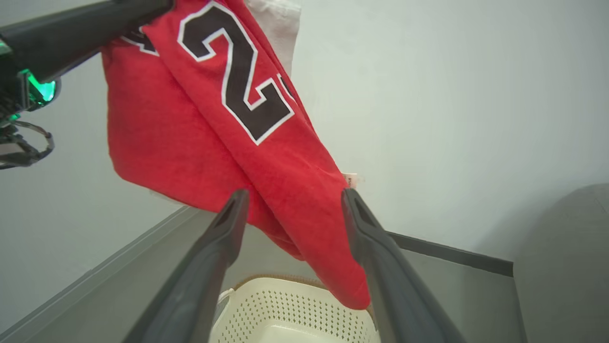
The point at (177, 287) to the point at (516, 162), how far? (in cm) around 61.6 centimeters
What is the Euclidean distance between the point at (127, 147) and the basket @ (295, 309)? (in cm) around 48.8 centimeters
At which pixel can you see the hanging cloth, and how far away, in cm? (285, 190), 15.7 centimeters
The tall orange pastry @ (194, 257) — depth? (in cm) not visible
